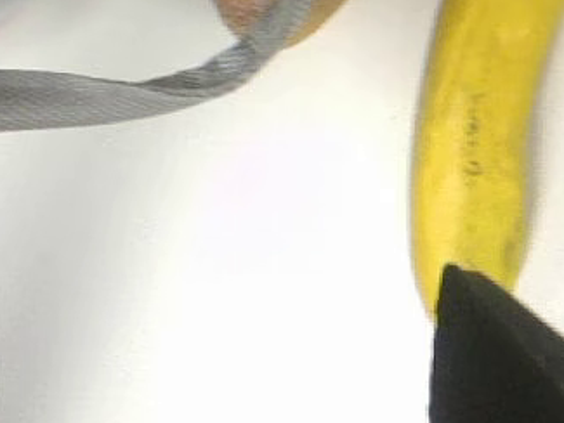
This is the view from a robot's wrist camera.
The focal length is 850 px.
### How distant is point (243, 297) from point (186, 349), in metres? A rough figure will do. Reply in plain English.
The distance of point (186, 349) from point (243, 297) is about 0.04 metres.

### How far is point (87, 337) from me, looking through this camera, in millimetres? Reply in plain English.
The depth of point (87, 337) is 408 millimetres.

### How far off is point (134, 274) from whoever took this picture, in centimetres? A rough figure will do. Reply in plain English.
Along the camera's viewing axis, point (134, 274) is 39 centimetres out.

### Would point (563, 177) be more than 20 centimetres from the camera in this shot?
yes

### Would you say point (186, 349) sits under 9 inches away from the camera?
no

